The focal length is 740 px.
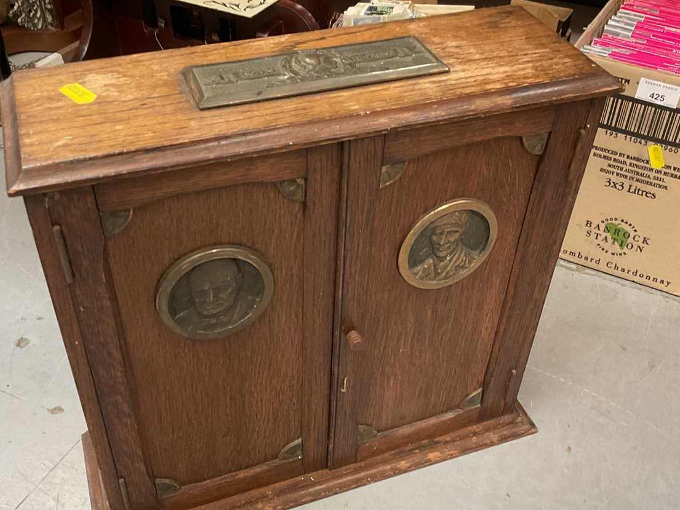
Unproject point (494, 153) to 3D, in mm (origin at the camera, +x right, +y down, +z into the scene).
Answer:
(246, -162, 1182)

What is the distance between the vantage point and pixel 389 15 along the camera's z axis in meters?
2.15

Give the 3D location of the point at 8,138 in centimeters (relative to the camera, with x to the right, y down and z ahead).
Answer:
(-45, -16, 99)

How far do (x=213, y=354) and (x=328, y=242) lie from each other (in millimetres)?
276

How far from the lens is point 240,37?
230cm

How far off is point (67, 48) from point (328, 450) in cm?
210

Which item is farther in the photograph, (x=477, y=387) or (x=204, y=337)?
(x=477, y=387)

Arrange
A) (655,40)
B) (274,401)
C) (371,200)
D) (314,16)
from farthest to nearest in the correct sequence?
(314,16) > (655,40) > (274,401) > (371,200)

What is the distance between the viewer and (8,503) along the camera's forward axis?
1494mm

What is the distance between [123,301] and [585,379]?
46.9 inches

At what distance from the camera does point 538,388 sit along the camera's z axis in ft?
5.84

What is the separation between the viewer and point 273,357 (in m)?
1.29

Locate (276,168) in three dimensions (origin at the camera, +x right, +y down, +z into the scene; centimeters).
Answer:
(-9, -12, 104)

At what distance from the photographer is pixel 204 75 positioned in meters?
1.11

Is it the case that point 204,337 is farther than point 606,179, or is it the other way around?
point 606,179

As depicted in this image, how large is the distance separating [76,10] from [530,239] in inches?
95.8

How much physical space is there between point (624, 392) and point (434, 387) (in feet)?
1.83

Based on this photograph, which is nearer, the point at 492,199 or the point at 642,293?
the point at 492,199

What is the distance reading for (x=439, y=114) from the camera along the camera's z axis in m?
1.06

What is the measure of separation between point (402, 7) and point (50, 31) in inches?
60.5

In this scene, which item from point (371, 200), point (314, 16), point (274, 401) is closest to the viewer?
point (371, 200)

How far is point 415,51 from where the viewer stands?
1199 mm

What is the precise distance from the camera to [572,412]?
5.67 ft
